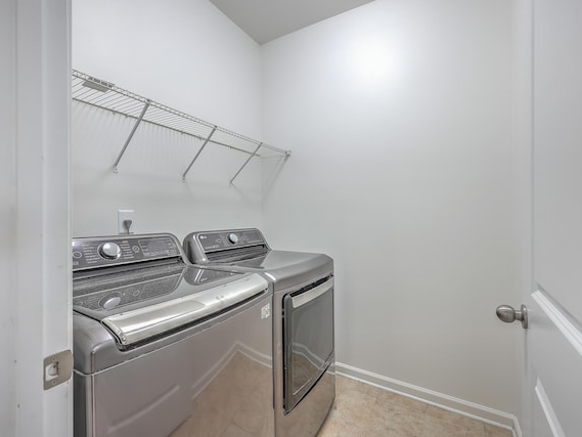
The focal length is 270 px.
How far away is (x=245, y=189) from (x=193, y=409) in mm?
1739

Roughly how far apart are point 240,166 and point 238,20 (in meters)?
1.16

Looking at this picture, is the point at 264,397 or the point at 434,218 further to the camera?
the point at 434,218

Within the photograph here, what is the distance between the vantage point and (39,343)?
1.48 feet

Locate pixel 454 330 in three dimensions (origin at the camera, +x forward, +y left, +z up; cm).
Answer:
(168, -105, -72)

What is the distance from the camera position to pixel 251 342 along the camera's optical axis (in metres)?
1.05

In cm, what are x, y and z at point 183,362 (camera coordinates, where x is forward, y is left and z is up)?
(79, 31, -42)

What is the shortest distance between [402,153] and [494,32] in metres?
0.84

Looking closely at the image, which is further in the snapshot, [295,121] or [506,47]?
[295,121]

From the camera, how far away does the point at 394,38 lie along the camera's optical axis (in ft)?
6.13

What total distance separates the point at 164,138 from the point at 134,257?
80 cm

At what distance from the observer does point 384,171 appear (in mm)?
1919

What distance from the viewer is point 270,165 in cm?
246

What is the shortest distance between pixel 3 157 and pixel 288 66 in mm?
2342

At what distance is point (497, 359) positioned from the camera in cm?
155

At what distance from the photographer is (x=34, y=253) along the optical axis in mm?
445

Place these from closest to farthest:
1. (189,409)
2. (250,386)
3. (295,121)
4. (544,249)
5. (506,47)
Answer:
(544,249) < (189,409) < (250,386) < (506,47) < (295,121)

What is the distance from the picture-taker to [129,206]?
1517 millimetres

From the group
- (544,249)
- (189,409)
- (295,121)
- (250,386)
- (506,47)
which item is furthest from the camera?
(295,121)

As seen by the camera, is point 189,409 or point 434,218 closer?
point 189,409

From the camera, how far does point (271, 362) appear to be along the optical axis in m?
1.18

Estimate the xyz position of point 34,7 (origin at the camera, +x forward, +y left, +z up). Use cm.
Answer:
(44, 41, 34)

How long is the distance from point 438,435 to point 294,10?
3012mm
